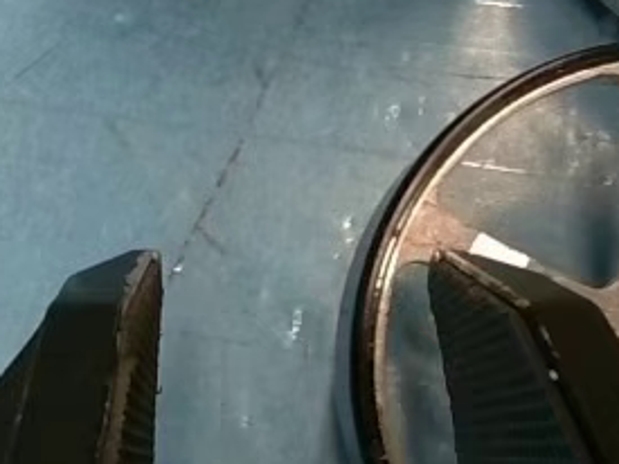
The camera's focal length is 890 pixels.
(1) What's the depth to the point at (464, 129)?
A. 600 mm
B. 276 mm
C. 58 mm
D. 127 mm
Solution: D
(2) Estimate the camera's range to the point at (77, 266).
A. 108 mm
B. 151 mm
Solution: B
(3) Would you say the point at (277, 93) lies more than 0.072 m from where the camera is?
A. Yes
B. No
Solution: A
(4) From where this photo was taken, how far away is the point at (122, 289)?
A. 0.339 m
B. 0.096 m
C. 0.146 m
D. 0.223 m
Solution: B
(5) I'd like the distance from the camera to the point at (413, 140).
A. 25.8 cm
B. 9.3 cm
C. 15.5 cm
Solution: C
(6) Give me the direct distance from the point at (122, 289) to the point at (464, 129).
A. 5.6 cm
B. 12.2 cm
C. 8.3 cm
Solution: A
